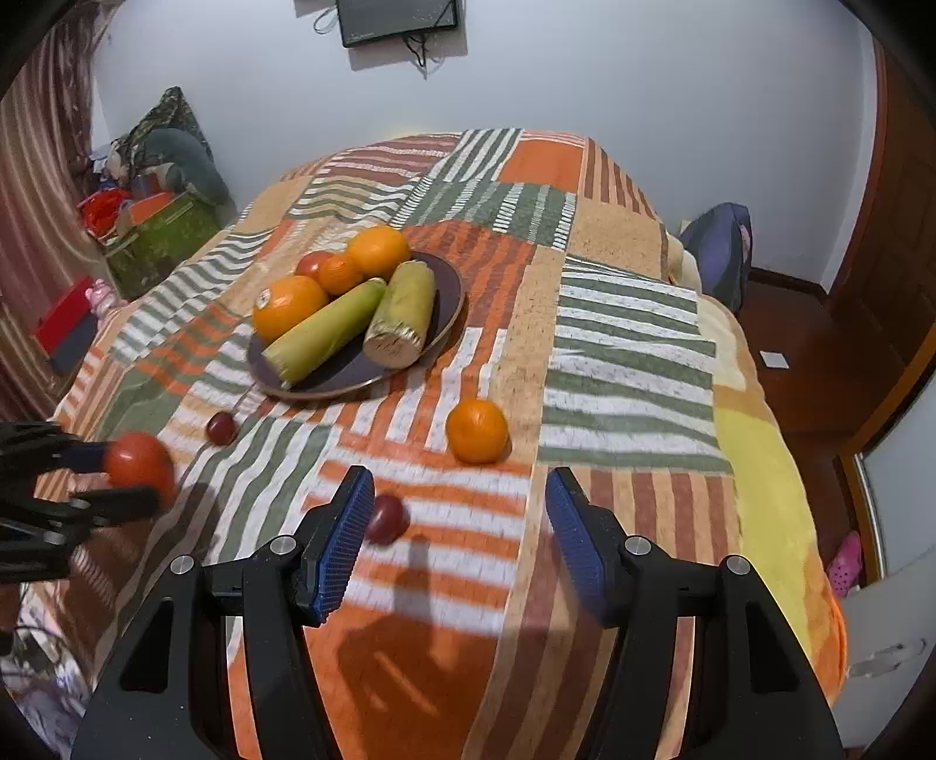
The distance from the camera to the striped patchwork blanket at column 460, row 645 is 13 centimetres.
The Euclidean distance from the dark plate at column 349, row 370 to the small orange at column 475, row 425 measures 11 centimetres.
The small orange at column 475, row 425 measures 3 centimetres across.
Comparing the dark plate at column 349, row 370 with the small orange at column 475, row 425, the nearer to the camera is the small orange.
